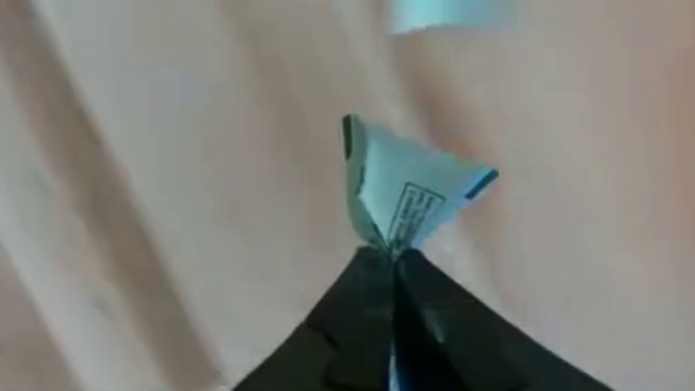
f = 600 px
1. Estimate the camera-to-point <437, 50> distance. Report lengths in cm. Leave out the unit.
17.6
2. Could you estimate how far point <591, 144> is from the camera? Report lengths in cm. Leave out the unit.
18.4
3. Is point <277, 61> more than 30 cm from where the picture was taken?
No
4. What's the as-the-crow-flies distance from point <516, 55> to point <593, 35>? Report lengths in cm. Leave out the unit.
2.4
